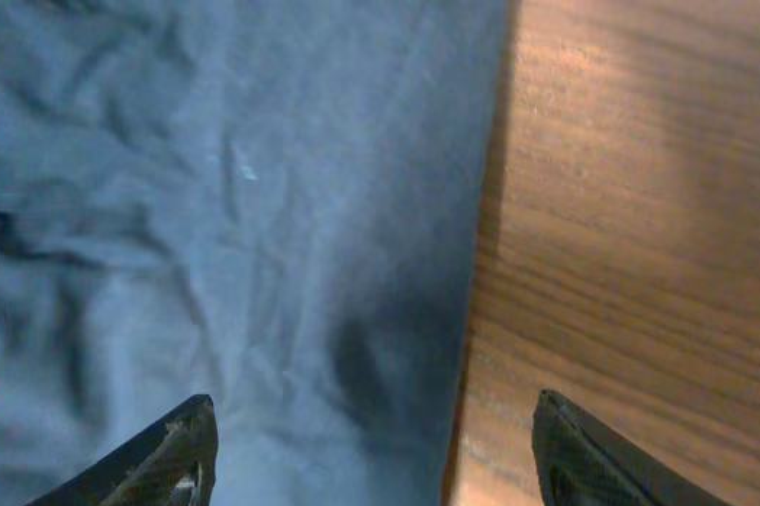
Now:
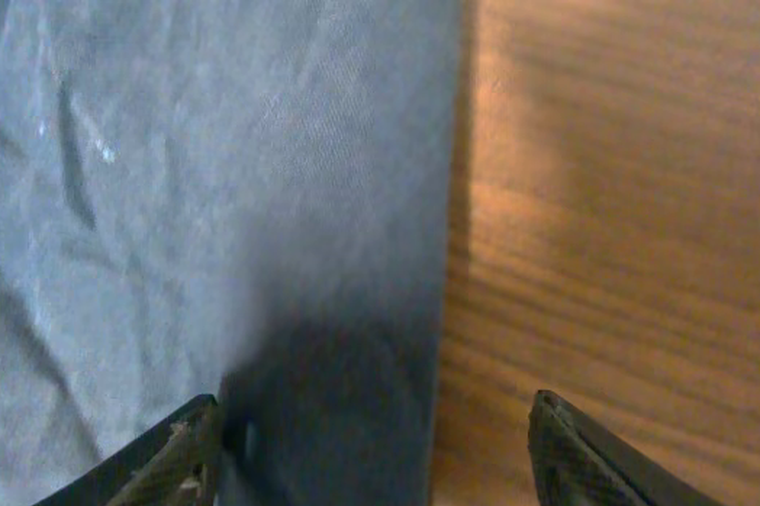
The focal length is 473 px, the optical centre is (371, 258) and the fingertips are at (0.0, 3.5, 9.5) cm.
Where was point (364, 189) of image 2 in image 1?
[420, 203]
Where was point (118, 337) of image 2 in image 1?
[240, 297]
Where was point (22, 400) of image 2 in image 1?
[181, 337]
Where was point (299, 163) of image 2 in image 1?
[376, 183]
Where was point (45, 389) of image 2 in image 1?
[194, 331]
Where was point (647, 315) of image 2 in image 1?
[635, 308]
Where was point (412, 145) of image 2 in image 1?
[454, 175]
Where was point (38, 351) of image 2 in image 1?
[193, 305]
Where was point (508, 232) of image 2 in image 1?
[528, 240]
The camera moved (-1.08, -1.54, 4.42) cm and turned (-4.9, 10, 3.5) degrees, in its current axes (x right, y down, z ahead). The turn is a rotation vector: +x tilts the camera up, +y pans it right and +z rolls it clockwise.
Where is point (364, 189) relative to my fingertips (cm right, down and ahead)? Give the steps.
Same point in image 1: (420, 203)
Lens distortion: small
Without the rotation = (420, 203) rotated by (4.9, -10, -3.5) degrees = (333, 161)
Disparity in x = 333 - 364 = -31 px
Pixels from centre = 333 - 371 = -38 px
Depth = (focal length * move right - pixels from centre * move ahead) / disparity = (473 * (-1.08) - (-38) * 4.42) / (-31) = (-510.84 - (-167.96)) / (-31) = -342.88 / (-31) = 11.1 cm
Right of the camera = (x - centre x) * depth / focal length = (364 - 371) * 11.1 / 473 = -0.2 cm
Down from the camera = (y - centre y) * depth / focal length = (189 - 258) * 11.1 / 473 = -1.6 cm
From the fingertips = (right, down, depth) - fingertips = (-0.2, -1.6, 11.1) - (0.0, 3.5, 9.5) = (-0.2, -5.1, 1.6) cm
Is that point where the fingertips would close? no
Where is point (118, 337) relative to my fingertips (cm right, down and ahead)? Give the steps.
Same point in image 1: (240, 297)
Lens distortion: small
Without the rotation = (240, 297) rotated by (4.9, -10, -3.5) degrees = (148, 269)
Disparity in y = 269 - 337 = -68 px
Pixels from centre = 269 - 258 = 11 px
Depth = (focal length * move down - pixels from centre * move ahead) / disparity = (473 * (-1.54) - 11 * 4.42) / (-68) = (-728.42 - 48.62) / (-68) = -777.04 / (-68) = 11.4 cm
Right of the camera = (x - centre x) * depth / focal length = (118 - 371) * 11.4 / 473 = -6.1 cm
Down from the camera = (y - centre y) * depth / focal length = (337 - 258) * 11.4 / 473 = 1.9 cm
From the fingertips = (right, down, depth) - fingertips = (-6.1, 1.9, 11.4) - (0.0, 3.5, 9.5) = (-6.1, -1.6, 1.9) cm
Is that point where the fingertips would close? no
